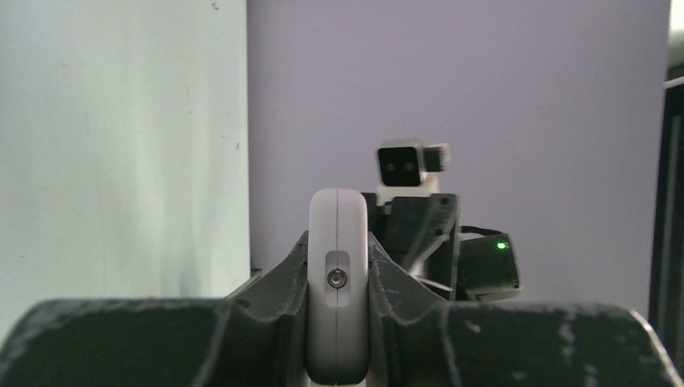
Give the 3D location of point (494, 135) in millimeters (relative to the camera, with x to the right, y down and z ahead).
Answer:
(348, -137, 805)

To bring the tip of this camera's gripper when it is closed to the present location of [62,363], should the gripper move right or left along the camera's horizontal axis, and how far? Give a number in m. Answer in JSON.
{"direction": "left", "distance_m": 0.024}

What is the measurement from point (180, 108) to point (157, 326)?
1.947 ft

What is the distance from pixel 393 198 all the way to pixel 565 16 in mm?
754

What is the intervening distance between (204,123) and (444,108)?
53.0 cm

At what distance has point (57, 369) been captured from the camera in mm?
31

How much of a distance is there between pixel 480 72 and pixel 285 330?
2.805ft

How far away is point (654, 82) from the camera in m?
0.75

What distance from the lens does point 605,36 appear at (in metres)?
0.76

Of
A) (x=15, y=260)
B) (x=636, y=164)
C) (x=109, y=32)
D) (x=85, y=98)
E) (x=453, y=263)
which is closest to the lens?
(x=453, y=263)

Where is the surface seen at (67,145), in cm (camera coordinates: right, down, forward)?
(-28.9, -5.1, 35.7)

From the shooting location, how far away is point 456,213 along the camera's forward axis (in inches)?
11.15

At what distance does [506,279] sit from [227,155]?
1.908 feet

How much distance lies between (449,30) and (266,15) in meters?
0.45

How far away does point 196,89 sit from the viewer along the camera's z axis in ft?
1.96

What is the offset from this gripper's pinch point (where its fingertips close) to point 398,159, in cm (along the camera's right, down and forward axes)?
(5.1, -5.1, 17.5)

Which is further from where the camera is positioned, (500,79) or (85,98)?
(500,79)

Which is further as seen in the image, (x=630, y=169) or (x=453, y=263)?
(x=630, y=169)

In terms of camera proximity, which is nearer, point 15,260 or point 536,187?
point 15,260

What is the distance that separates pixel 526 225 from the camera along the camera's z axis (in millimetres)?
810

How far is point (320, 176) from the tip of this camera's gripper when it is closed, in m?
0.72

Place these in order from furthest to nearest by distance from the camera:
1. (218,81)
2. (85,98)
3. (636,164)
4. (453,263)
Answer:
(636,164)
(218,81)
(85,98)
(453,263)

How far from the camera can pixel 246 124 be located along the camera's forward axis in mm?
812

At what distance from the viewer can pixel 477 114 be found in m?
0.81

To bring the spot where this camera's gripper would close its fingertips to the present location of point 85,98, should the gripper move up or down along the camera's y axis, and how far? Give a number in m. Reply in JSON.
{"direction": "up", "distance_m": 0.124}

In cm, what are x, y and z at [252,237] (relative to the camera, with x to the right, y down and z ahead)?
(-23.8, 11.3, 90.2)

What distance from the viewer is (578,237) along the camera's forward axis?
0.80 meters
